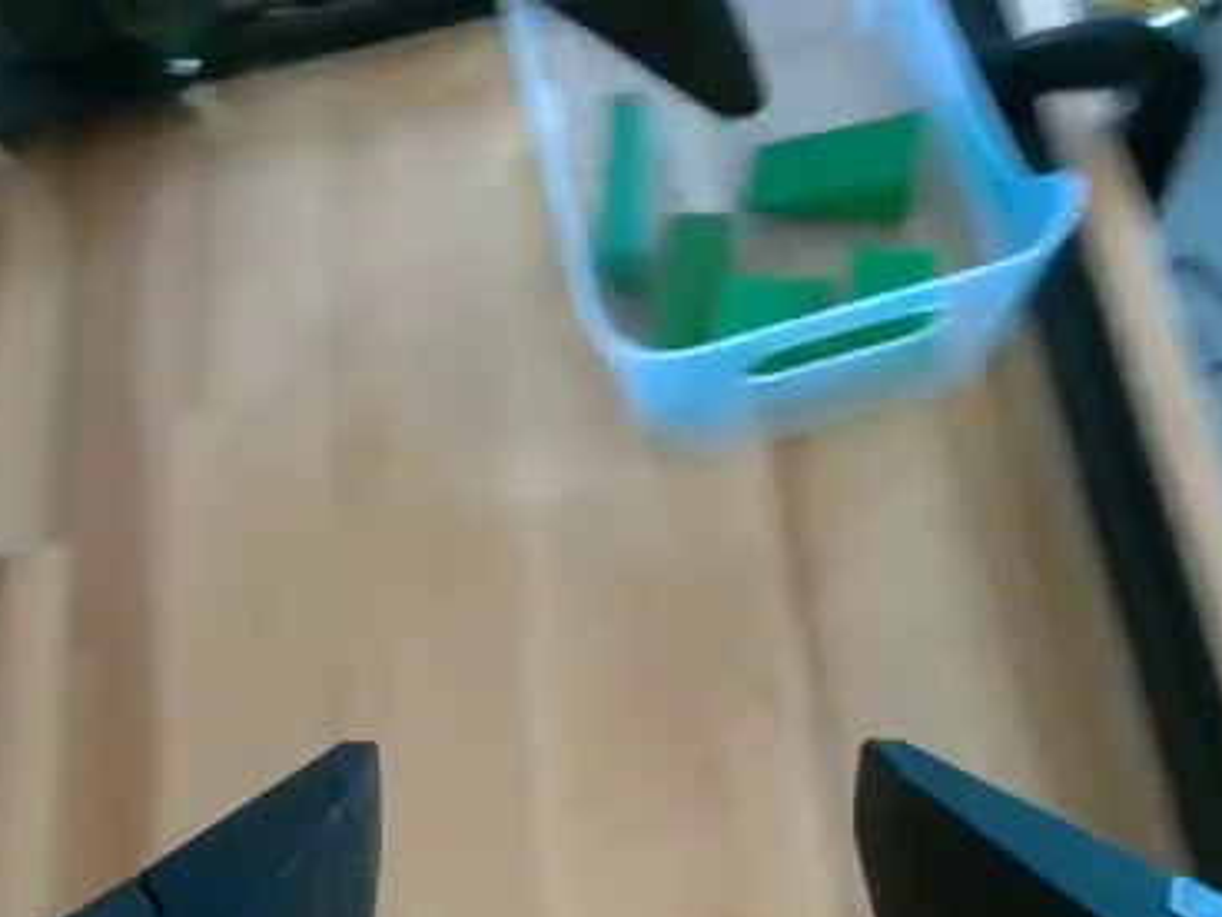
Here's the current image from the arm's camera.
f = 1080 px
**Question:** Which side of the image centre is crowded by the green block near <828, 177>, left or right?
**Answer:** Right.

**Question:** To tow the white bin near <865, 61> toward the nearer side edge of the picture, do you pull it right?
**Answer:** Yes.

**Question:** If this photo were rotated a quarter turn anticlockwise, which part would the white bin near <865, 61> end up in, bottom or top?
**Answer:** Top.

